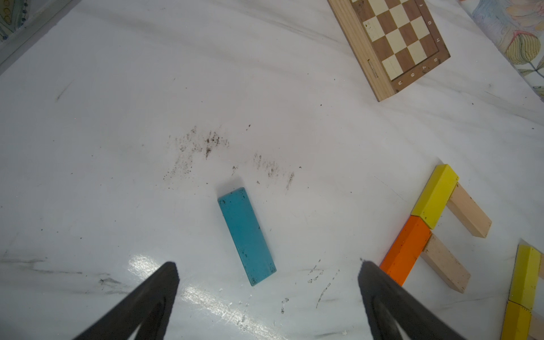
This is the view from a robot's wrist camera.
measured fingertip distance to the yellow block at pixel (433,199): 28.1 cm
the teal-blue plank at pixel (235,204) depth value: 19.3 cm
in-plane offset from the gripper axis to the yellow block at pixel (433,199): 22.6 cm to the right; 6.9 cm down
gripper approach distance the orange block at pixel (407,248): 11.1 cm
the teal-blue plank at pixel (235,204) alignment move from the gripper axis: 3.5 cm to the left; 3.2 cm down
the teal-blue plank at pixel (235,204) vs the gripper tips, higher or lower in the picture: higher
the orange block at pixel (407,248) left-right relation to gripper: right
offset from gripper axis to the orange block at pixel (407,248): 17.6 cm to the right; 11.1 cm down
